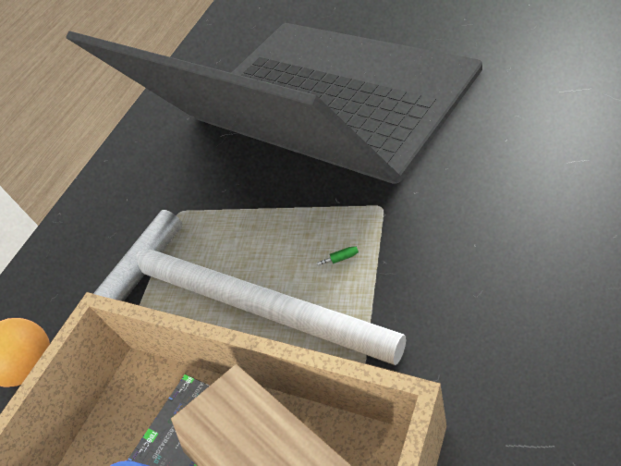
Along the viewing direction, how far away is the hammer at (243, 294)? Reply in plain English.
That's 50.9 centimeters.
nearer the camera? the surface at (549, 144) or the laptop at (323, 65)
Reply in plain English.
The closer one is the surface at (549, 144).
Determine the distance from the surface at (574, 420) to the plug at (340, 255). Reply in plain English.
~23.6 centimeters
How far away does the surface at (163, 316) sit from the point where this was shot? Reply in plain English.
Its depth is about 45.1 centimeters.
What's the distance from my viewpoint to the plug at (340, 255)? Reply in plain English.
Somewhere near 53.1 centimeters.
